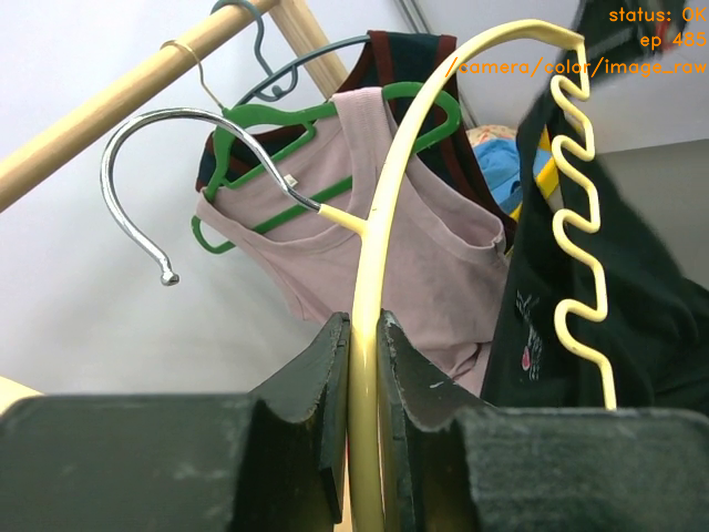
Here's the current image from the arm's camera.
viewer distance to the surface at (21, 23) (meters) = 0.537
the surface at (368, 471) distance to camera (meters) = 0.106
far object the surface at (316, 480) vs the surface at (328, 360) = surface at (328, 360)
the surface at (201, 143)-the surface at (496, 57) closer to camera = surface at (201, 143)
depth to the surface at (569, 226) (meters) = 0.229
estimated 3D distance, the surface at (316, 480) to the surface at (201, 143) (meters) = 0.708
